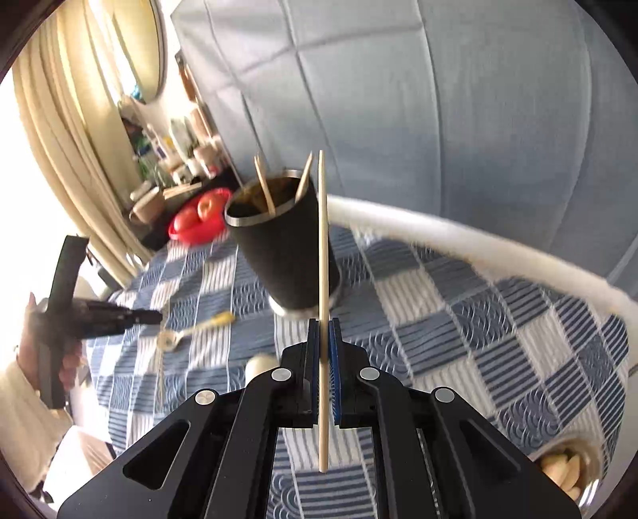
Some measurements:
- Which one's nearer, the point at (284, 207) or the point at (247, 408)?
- The point at (247, 408)
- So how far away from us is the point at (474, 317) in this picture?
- Roughly 25.3 cm
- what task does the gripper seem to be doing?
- moving chopsticks to or from a cup
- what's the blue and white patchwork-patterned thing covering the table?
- It's a tablecloth.
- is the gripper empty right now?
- no, it's holding a stick
